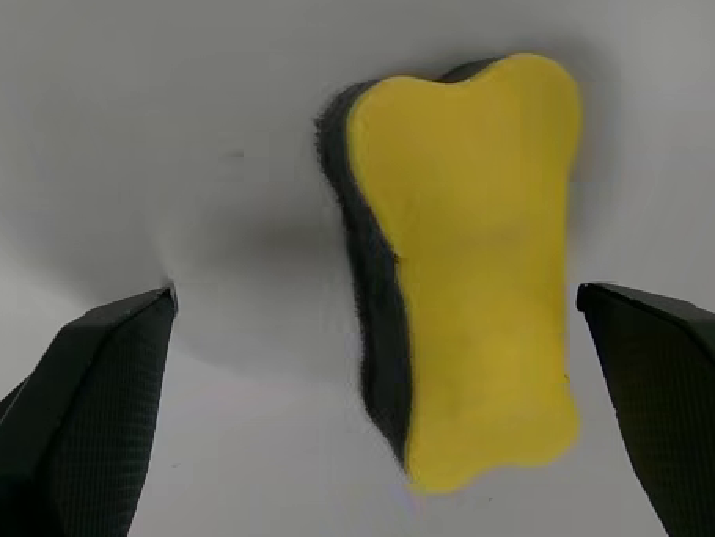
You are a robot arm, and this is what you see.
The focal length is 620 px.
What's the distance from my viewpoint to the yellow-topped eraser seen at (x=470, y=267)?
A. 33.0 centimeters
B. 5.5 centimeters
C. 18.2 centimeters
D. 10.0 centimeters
D.
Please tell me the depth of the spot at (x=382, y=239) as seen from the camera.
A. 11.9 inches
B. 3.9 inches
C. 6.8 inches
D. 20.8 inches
B.
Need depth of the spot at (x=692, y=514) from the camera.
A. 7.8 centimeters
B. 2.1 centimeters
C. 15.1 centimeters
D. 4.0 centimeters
A.
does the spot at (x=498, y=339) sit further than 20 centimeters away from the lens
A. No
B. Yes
A.
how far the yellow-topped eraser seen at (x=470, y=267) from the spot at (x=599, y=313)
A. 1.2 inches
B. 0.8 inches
B.
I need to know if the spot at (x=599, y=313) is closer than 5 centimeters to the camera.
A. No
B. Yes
A.
